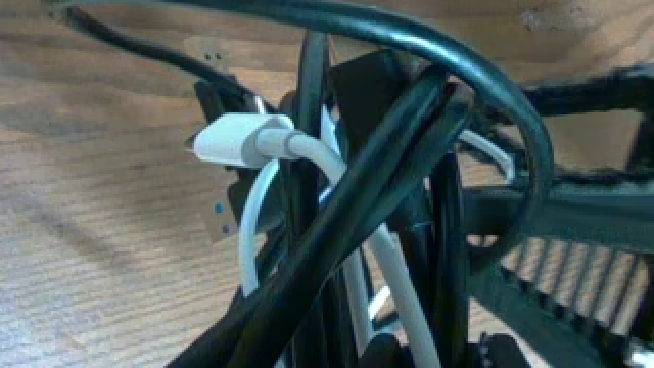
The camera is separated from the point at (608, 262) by 14.1 cm.
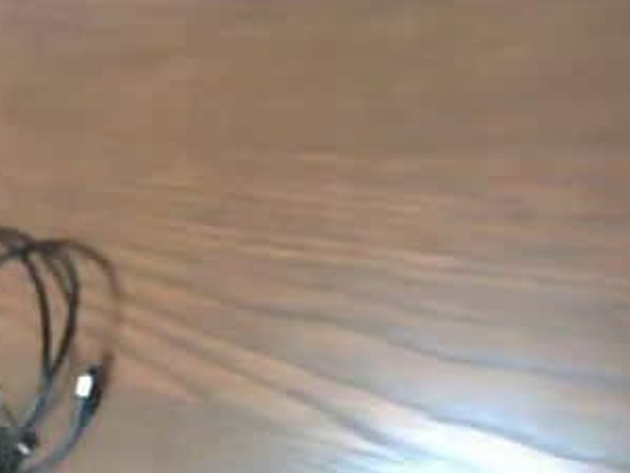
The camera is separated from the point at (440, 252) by 27.9 cm.
